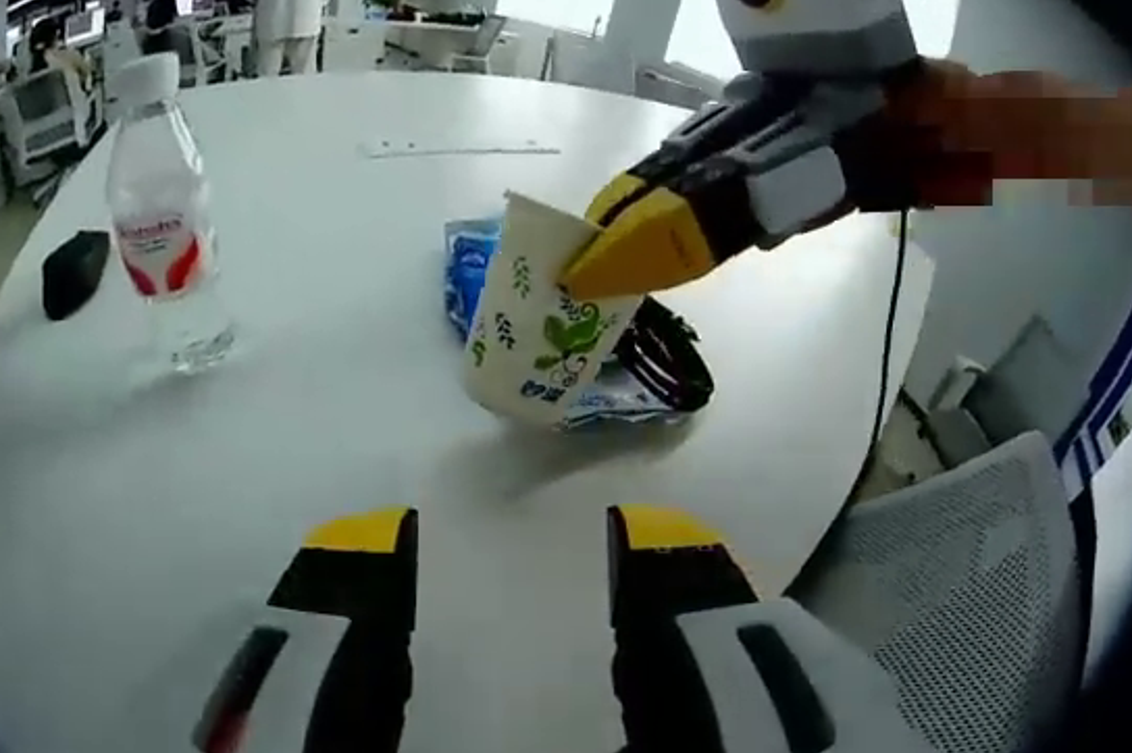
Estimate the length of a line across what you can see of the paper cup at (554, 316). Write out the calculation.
Real size ~ 5.6 cm
Edges: (479, 296), (621, 335)
Size in the image = sqrt((621 - 479)**2 + (335 - 296)**2) = 147 px
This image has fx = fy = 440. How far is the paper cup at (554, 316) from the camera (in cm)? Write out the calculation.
Depth = focal length * real size / size in the image = 440 * 5.6 / 147 = 16.8 cm
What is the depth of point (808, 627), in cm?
4.3
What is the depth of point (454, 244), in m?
0.33
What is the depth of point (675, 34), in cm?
247.0
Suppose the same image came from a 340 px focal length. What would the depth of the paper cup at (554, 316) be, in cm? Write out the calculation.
Depth = focal length * real size / size in the image = 340 * 5.6 / 147 = 13.0 cm
